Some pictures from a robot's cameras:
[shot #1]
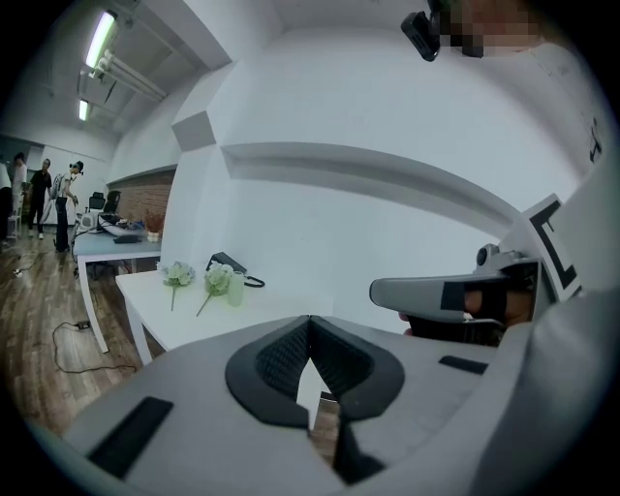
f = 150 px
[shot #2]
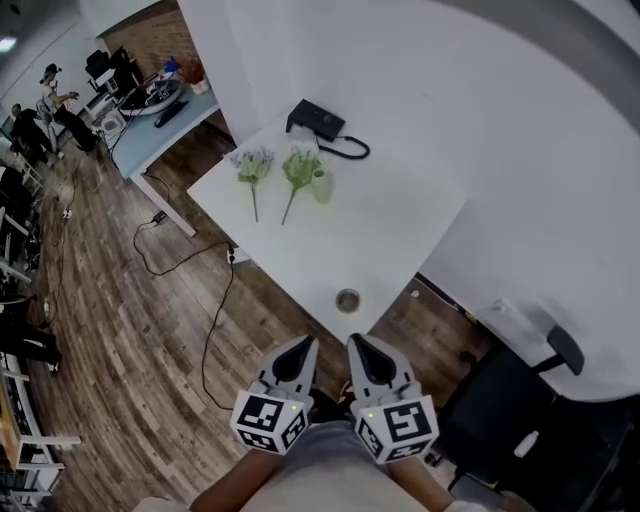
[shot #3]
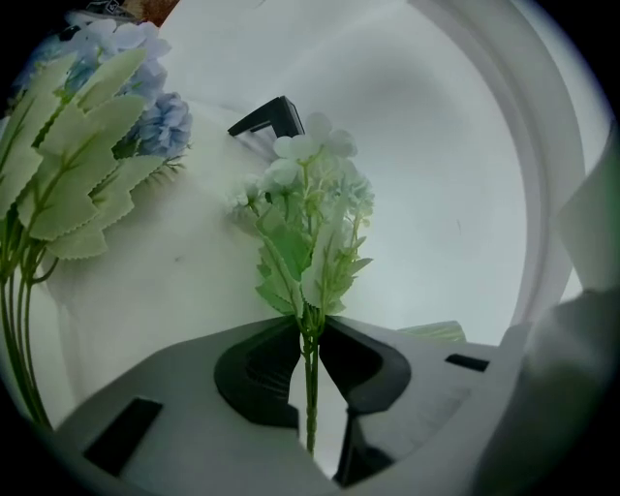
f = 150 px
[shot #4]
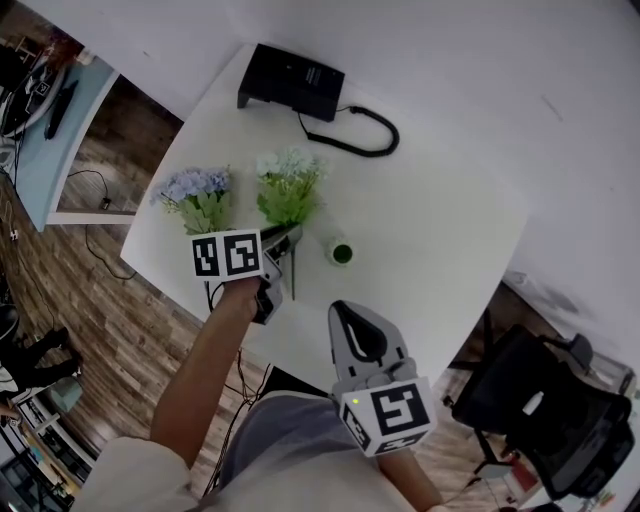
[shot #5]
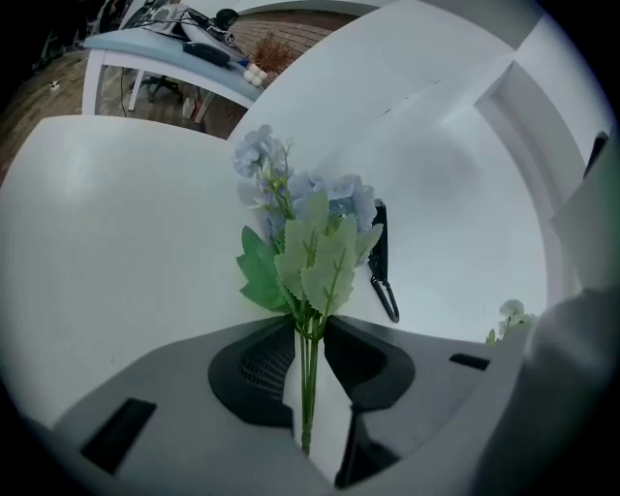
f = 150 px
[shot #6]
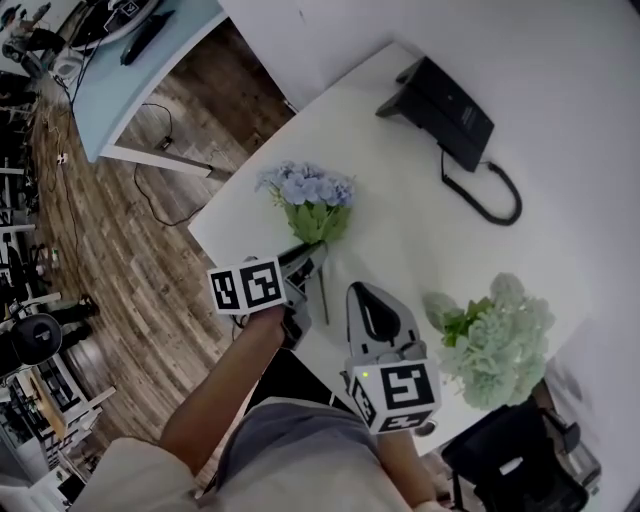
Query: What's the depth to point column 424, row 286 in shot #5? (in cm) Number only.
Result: 37.3
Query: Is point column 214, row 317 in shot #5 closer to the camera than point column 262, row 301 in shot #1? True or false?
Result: True.
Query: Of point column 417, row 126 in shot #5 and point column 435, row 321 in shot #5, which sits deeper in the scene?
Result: point column 435, row 321 in shot #5
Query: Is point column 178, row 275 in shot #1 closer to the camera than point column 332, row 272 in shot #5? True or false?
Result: False.
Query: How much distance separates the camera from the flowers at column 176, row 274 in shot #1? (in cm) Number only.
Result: 45.0
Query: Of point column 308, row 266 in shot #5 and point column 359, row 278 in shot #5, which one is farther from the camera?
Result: point column 359, row 278 in shot #5
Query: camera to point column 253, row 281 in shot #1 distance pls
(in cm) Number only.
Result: 75.0
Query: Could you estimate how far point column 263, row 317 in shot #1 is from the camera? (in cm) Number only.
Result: 46.7
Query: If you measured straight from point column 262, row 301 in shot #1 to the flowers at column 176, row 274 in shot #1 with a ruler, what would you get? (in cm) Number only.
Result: 36.1
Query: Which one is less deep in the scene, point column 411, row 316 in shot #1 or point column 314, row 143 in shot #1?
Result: point column 411, row 316 in shot #1
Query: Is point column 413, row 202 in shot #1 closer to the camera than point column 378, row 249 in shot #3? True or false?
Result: False.
